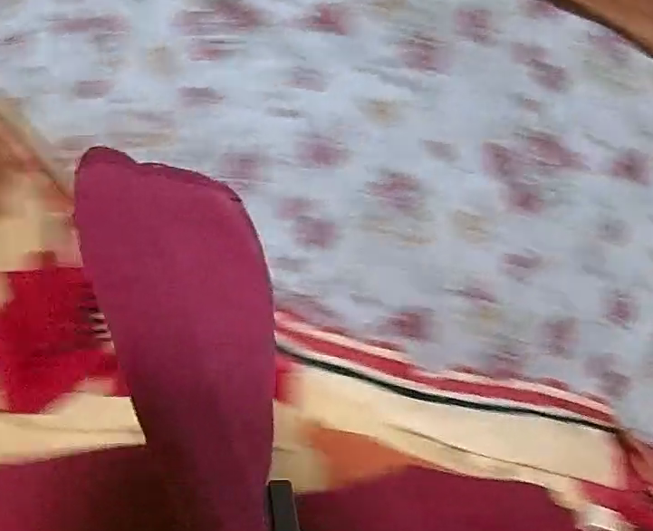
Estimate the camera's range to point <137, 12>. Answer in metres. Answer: 0.391 m.
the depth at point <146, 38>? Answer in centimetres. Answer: 39.0 cm.
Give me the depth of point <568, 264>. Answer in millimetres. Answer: 390 mm.
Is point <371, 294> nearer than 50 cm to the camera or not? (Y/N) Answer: Y.
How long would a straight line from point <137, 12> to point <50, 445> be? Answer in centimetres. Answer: 32.6 cm.
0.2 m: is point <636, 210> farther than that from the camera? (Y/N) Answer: Y.
